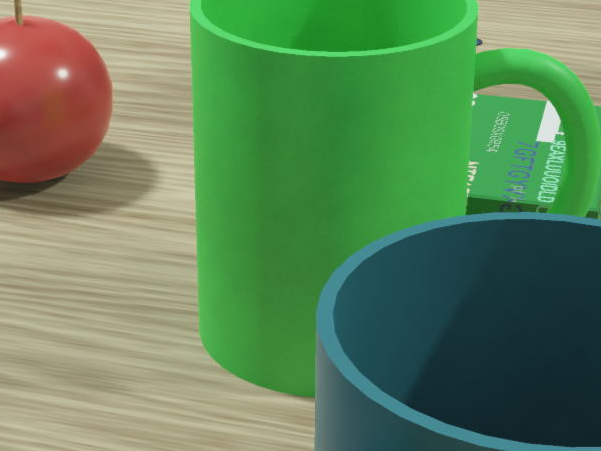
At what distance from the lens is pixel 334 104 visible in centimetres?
38.5

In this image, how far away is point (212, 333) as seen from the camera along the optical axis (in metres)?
0.439

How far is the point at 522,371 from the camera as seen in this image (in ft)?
1.086

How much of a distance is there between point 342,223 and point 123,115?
0.214m

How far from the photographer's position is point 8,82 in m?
0.508

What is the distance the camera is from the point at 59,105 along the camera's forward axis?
0.513 m

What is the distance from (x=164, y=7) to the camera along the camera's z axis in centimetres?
70.3

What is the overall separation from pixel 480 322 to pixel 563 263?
0.022 meters

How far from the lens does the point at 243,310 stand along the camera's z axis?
42.3cm

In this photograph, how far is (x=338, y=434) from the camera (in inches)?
10.63

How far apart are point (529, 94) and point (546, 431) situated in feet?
0.975

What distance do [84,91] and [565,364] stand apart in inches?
9.53

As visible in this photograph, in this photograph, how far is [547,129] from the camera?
52.2 centimetres

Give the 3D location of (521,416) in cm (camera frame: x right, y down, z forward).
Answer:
(4.8, 4.2, 33.6)

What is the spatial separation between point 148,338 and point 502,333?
154 mm

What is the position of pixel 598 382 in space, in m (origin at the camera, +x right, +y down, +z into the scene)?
(0.063, 0.033, 0.327)

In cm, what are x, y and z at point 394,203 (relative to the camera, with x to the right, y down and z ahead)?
(2.4, -0.6, 40.2)

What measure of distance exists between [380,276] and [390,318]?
1.2cm
